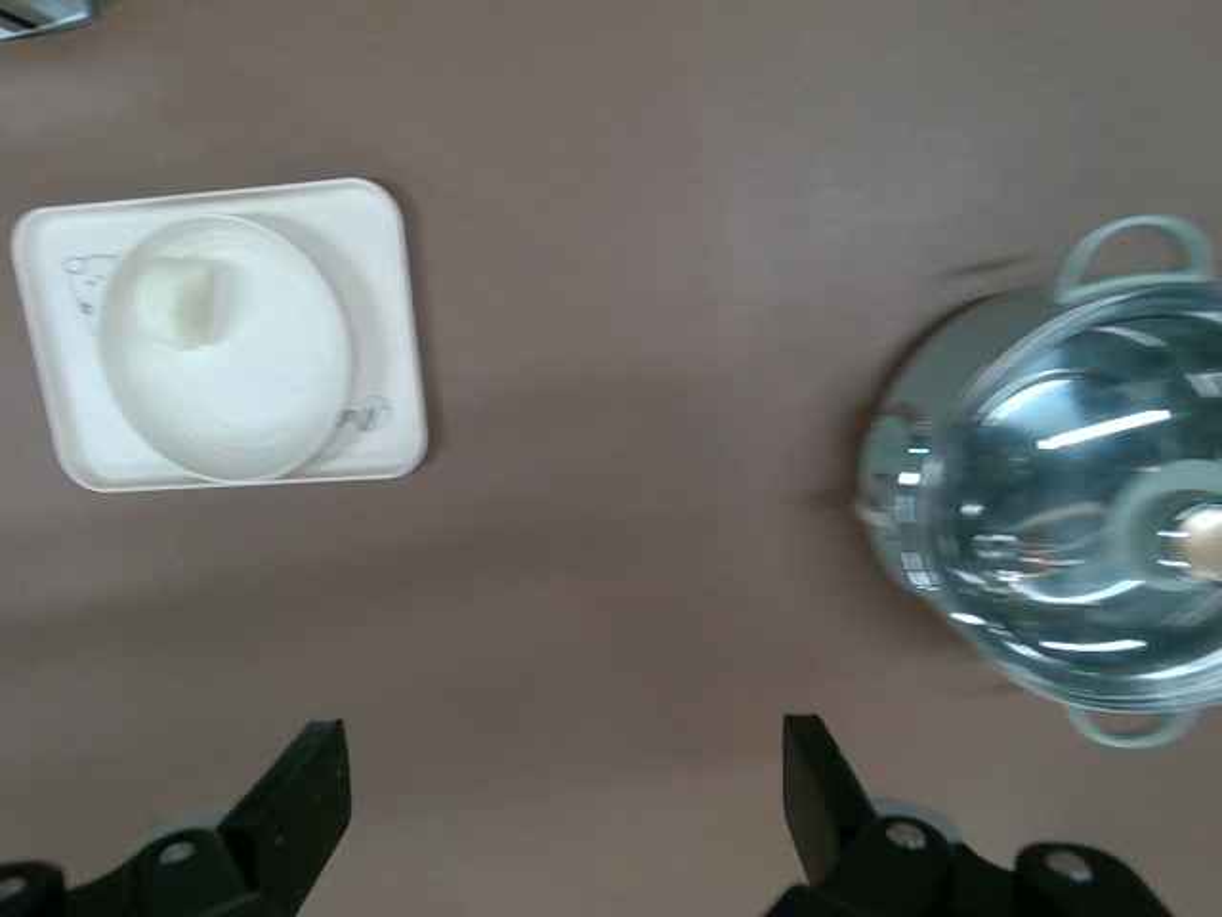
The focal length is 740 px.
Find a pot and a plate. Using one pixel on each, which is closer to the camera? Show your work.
Pot: at (1041, 482), depth ≈ 49.3 cm
Plate: at (239, 405), depth ≈ 57.4 cm
Comparison: 49.3 < 57.4
Closer to the camera: pot
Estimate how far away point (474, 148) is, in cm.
52.3
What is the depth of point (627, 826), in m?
0.625
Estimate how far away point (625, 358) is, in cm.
54.3
